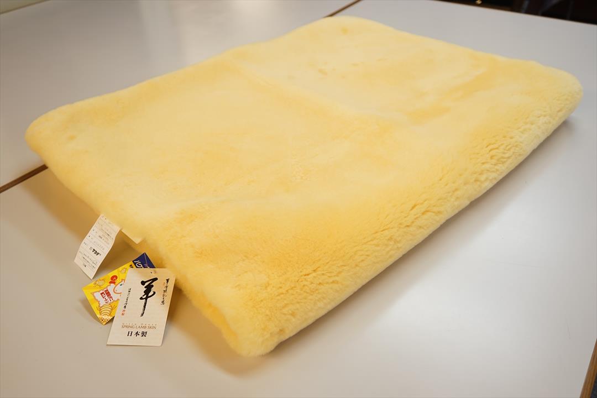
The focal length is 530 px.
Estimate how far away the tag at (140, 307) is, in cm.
56.2
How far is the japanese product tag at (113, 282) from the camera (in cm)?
57.9
